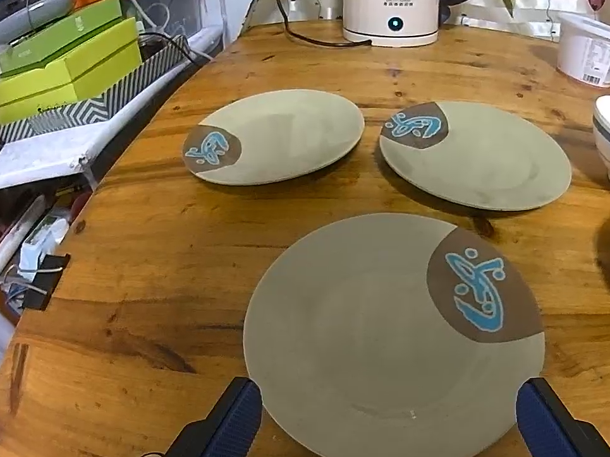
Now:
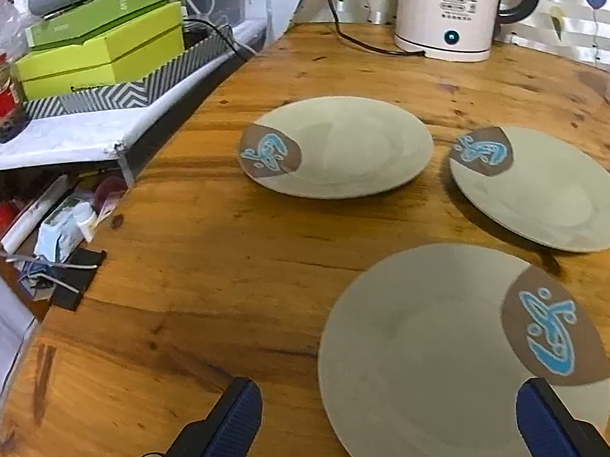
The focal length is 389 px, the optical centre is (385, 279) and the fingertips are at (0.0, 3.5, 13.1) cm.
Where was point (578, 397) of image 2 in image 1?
[510, 353]
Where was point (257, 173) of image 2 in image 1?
[198, 169]
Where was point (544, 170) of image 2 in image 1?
[480, 138]
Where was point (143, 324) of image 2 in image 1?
[101, 315]
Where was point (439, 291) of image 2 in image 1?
[364, 260]
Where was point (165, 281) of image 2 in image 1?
[120, 275]
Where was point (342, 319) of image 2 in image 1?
[267, 294]
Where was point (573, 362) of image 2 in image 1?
[502, 317]
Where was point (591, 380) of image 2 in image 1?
[522, 335]
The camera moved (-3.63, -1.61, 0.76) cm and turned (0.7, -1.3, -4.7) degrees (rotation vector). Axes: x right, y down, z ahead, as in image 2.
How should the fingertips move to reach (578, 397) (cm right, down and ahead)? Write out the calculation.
Same point in image 1: (510, 353)
Lens distortion: too large to triangulate
Estimated depth ≈ 17.4 cm
Right of the camera ≈ 9.8 cm
Down from the camera ≈ 6.0 cm
Offset = (right, down, depth) − fingertips = (9.8, 6.0, 17.4) − (0.0, 3.5, 13.1) = (9.8, 2.5, 4.3) cm
Between the fingers? no
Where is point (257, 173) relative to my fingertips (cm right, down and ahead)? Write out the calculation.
Same point in image 1: (198, 169)
Lens distortion: too large to triangulate
Estimated depth ≈ 25.0 cm
Right of the camera ≈ -8.8 cm
Down from the camera ≈ -7.3 cm
Offset = (right, down, depth) − fingertips = (-8.8, -7.3, 25.0) − (0.0, 3.5, 13.1) = (-8.8, -10.8, 11.9) cm
Between the fingers? no
